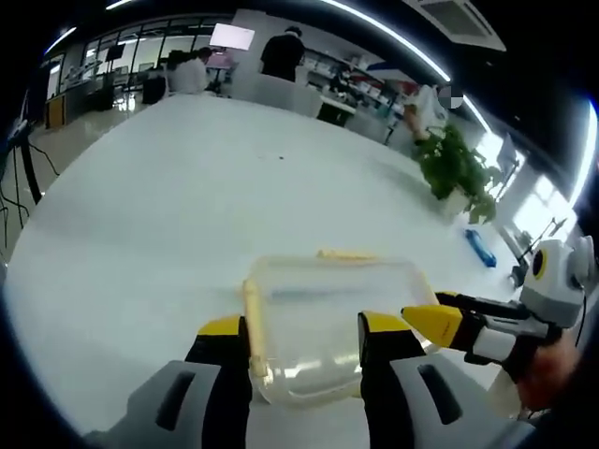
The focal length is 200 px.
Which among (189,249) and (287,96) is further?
(287,96)

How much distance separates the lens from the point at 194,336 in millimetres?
131

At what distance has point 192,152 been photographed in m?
0.326

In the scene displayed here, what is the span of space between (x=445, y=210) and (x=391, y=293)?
1.668 feet

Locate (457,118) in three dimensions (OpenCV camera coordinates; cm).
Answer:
(430.2, -298.2, 376.5)

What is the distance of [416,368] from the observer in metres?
0.047

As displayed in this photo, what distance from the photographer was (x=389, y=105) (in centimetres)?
346.0

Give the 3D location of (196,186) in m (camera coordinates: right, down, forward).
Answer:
(-0.166, -0.056, 0.264)

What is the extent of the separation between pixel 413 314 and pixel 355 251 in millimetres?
164

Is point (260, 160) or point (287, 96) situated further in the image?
point (287, 96)

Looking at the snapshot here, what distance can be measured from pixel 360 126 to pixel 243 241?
8.447ft

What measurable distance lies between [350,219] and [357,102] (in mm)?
4743

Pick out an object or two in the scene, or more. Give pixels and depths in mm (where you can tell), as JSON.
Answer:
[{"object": "clear plastic food container", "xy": [332, 323]}, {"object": "yellow latch", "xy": [251, 320], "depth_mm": 96}, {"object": "potted plant", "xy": [454, 168], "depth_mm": 476}, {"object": "white bench", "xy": [187, 196], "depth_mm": 244}]

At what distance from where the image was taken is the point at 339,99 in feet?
11.437

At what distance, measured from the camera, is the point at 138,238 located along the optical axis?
0.555ft

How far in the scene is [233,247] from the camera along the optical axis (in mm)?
217

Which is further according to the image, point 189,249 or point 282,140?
point 282,140

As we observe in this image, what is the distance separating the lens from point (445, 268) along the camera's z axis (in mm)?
345
